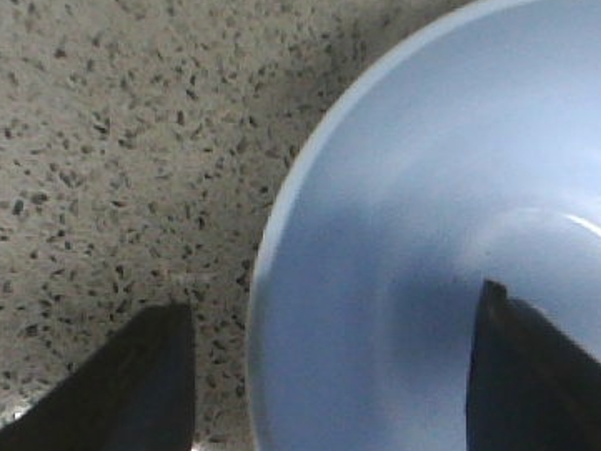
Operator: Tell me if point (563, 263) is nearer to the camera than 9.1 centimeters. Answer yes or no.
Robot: No
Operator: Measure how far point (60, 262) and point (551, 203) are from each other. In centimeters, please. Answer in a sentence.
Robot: The segment joining point (60, 262) and point (551, 203) has a length of 11.7 centimeters.
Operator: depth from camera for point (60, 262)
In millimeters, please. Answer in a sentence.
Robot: From the lens, point (60, 262) is about 193 millimeters away.
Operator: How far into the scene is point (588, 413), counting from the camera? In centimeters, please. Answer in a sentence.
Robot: Point (588, 413) is at a depth of 8.5 centimeters.
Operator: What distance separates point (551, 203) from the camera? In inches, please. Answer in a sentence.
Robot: Measured from the camera, point (551, 203) is 7.6 inches away.
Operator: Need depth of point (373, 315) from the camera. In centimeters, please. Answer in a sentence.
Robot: The camera sees point (373, 315) at a depth of 18.8 centimeters.
